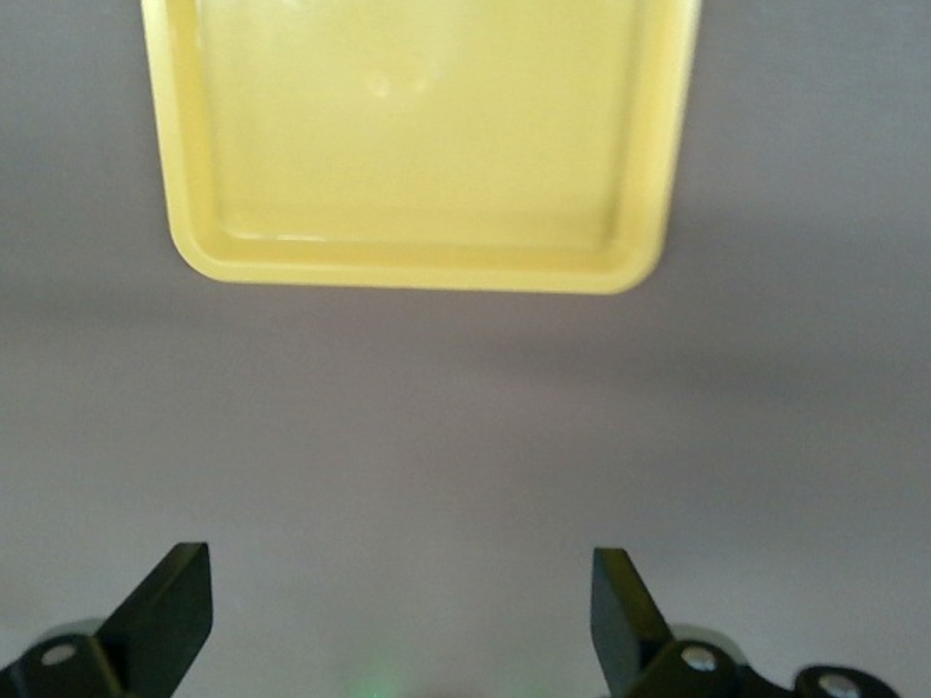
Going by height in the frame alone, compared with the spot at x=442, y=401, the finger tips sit lower.
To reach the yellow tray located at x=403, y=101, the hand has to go left.
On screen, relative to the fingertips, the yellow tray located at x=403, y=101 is higher.
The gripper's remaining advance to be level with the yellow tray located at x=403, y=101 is 29.6 cm.
